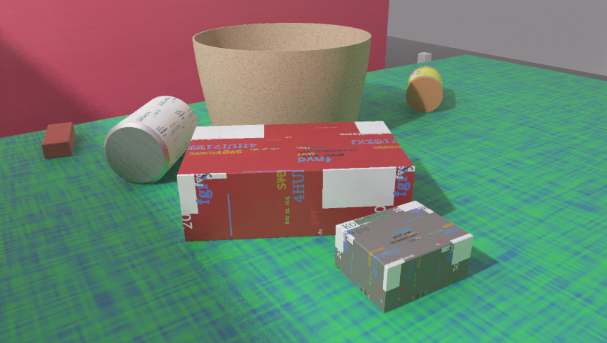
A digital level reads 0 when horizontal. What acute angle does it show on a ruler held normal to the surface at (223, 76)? 5 degrees
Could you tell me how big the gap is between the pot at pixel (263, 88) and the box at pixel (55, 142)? 180 mm
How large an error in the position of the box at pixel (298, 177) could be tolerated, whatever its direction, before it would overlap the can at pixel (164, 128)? 29 mm
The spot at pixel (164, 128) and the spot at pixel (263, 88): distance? 121 mm
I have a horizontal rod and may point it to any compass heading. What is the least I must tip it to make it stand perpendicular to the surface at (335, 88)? 7 degrees
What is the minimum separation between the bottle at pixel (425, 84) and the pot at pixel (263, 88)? 102 mm
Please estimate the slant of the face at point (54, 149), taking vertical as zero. 0 degrees
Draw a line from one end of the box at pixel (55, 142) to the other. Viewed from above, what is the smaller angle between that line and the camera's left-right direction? 69 degrees
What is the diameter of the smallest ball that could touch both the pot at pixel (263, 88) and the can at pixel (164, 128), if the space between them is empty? 26 mm
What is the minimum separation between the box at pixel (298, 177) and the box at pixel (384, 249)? 12 mm
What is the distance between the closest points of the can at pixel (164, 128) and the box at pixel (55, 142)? 88 mm
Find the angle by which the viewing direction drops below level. 25 degrees
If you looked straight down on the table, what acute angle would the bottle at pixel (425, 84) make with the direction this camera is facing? 14 degrees
